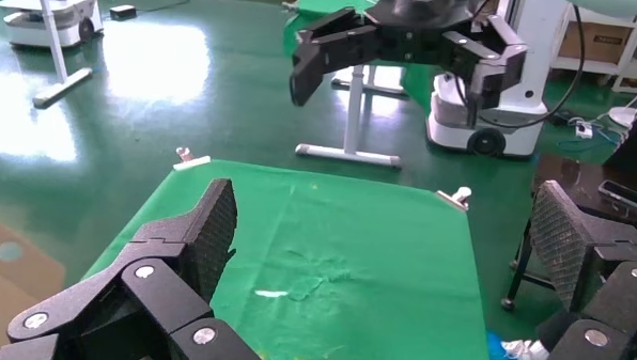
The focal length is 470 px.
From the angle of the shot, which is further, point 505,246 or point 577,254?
point 505,246

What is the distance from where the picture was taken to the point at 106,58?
10.493 feet

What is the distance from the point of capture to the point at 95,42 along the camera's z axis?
135.99 inches

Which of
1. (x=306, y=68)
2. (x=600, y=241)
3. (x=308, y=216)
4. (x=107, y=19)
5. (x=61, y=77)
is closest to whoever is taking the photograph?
(x=600, y=241)

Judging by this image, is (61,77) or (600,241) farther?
(61,77)

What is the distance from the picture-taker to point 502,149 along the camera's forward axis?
228.4cm

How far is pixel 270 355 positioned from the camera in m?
0.591

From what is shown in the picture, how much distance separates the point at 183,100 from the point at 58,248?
1.228 metres

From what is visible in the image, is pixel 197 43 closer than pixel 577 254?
No

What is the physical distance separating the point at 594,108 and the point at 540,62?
112.5 cm

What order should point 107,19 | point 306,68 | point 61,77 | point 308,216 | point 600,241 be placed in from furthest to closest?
point 107,19
point 61,77
point 308,216
point 306,68
point 600,241

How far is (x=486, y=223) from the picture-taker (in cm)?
190.5

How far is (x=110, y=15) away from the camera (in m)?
3.969

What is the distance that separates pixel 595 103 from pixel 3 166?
3.414m

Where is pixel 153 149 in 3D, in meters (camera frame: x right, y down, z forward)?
(-0.771, -0.147, 2.252)

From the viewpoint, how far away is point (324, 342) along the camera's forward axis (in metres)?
0.609

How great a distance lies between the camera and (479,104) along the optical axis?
0.839 feet

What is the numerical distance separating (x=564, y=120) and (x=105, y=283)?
312.8 cm

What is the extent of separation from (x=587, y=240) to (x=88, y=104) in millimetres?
2868

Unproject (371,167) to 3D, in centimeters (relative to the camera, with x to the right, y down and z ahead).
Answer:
(25.9, -6.2, 223.1)

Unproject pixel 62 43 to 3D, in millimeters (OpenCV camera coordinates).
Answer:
(-1687, -909, 3190)

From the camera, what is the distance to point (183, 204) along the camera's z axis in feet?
2.755

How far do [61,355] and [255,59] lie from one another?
3330 millimetres
